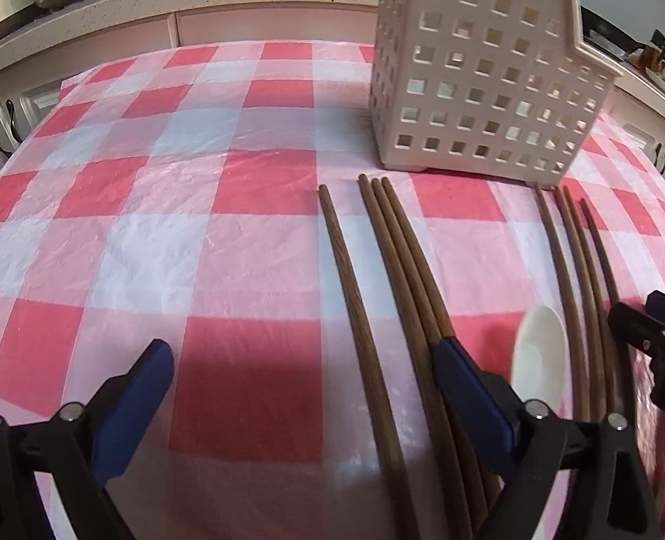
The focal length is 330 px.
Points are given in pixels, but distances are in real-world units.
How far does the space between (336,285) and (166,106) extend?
0.703 feet

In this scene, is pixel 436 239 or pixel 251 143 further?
pixel 251 143

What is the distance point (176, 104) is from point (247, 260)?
18.0 centimetres

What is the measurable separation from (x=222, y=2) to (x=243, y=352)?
0.368m

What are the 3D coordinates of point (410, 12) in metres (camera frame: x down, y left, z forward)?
(-0.112, -0.037, 0.111)

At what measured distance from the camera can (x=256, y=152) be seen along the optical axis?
19.3cm

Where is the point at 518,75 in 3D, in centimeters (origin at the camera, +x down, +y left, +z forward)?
(-9.9, -10.1, 13.2)

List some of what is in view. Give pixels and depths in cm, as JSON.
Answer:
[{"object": "white perforated utensil basket", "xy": [477, 76], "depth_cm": 13.6}, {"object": "white spoon", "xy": [539, 359], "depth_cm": 11.1}]

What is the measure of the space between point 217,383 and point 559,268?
0.185 m

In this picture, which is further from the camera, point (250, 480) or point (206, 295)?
point (206, 295)

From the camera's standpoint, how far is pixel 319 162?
0.627 ft

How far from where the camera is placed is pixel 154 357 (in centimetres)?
9.6

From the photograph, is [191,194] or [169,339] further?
[191,194]

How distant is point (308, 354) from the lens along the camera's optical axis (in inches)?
4.93

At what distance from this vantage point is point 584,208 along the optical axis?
19.5cm

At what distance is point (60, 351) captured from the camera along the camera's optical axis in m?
0.109

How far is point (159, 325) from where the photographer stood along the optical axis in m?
0.124

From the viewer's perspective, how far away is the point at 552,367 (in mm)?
110
